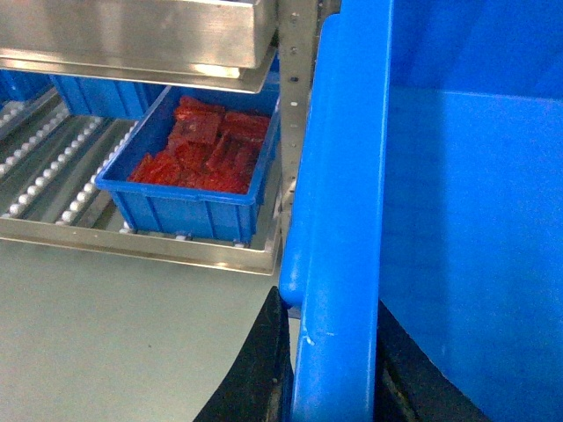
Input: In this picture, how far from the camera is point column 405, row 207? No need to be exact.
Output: 253 millimetres.
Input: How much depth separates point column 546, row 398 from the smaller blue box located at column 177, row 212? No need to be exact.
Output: 616 millimetres.
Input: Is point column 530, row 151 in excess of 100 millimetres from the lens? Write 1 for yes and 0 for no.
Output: 1
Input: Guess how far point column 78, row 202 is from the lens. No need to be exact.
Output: 934 millimetres.
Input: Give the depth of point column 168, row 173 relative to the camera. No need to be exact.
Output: 884 millimetres.
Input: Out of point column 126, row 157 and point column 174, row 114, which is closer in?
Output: Point column 126, row 157.
